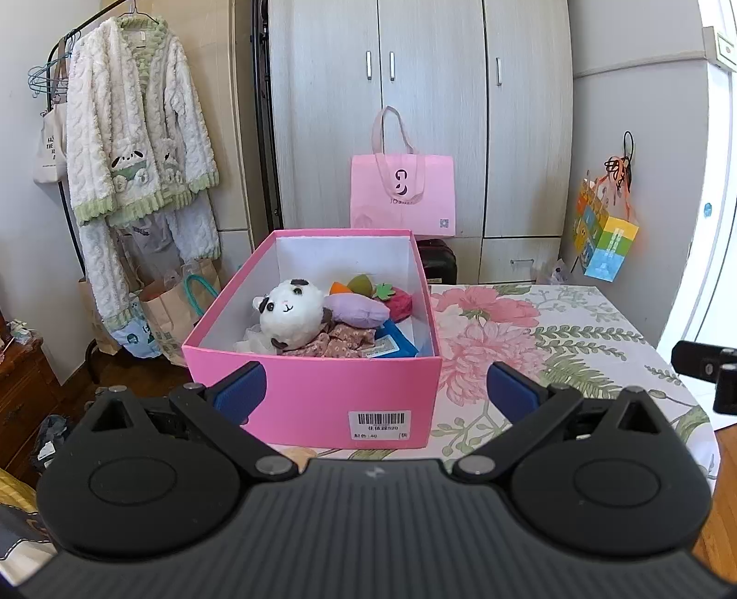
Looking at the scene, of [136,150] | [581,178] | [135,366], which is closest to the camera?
[136,150]

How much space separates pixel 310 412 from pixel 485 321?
302mm

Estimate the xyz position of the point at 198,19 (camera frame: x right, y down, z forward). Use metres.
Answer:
(-0.632, -1.017, 0.834)

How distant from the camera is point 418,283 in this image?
1.284ft

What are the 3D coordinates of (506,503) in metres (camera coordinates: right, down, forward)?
(0.024, 0.036, 0.050)

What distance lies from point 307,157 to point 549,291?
84.4cm

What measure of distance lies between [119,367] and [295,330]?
146.4cm

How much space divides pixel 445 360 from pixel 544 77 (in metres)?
1.097

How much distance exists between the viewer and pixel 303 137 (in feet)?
3.315

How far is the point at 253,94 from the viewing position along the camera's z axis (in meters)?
1.108

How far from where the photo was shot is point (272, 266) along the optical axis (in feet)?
1.616

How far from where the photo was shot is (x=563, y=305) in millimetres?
500

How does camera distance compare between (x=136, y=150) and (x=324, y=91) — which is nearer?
(x=136, y=150)

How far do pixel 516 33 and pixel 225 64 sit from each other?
1.025m

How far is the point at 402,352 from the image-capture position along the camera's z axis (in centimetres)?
38.2

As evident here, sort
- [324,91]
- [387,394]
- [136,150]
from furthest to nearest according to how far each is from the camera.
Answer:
[324,91]
[136,150]
[387,394]

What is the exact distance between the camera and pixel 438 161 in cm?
98.0

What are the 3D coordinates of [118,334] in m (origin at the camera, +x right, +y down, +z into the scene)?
(-0.961, 0.145, 1.072)

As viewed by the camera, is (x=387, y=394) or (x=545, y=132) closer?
(x=387, y=394)

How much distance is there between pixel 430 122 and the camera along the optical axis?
995 millimetres

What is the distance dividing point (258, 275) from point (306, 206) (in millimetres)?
755

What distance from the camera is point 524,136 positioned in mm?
1008
